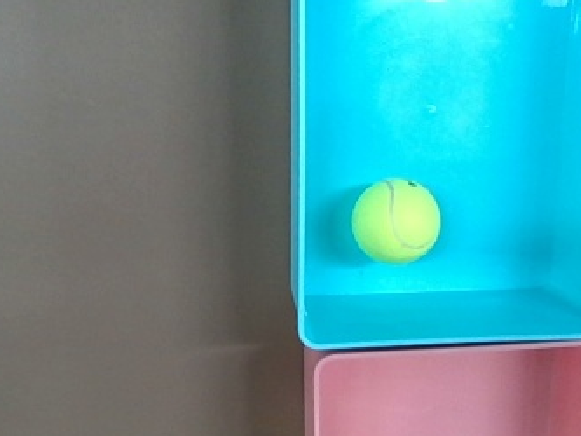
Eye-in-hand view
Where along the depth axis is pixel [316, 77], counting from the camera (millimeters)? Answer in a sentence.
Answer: The distance between the lens and pixel [316, 77] is 547 millimeters.
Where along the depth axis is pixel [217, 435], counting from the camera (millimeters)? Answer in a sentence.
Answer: The distance between the lens and pixel [217, 435] is 578 millimeters.
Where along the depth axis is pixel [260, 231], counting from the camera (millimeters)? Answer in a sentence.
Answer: The distance between the lens and pixel [260, 231] is 557 millimeters.
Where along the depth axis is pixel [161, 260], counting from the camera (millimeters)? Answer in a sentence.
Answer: The distance between the lens and pixel [161, 260] is 548 millimeters.
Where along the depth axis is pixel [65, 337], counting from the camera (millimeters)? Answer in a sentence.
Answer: The distance between the lens and pixel [65, 337] is 546 millimeters.
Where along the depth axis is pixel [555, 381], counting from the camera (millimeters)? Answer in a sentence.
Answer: The distance between the lens and pixel [555, 381] is 611 millimeters.
